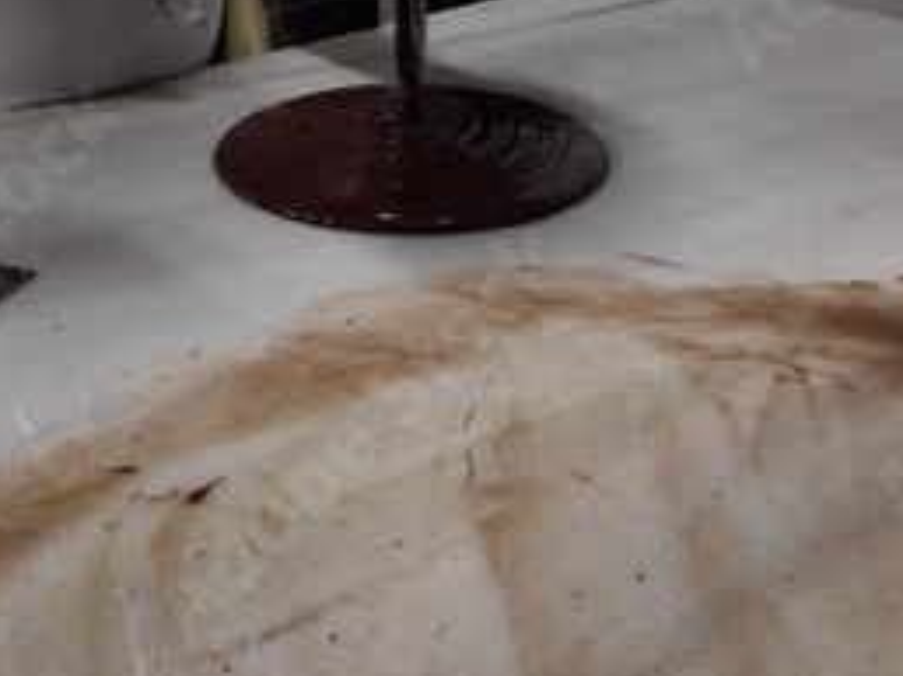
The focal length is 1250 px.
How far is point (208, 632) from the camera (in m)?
0.62
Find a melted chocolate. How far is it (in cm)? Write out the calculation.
Position in the image: (411, 159)
Opposite edges: (215, 159), (607, 162)
Apparent size = √((607 − 215)² + (162 − 159)²) = 392 px
Actual size ≈ 32.2 cm
Distance = focal length × actual size ÷ apparent size = 1250 × 32.2 ÷ 392 = 102.7 cm
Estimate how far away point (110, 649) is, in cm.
61.7
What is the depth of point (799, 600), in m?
0.64
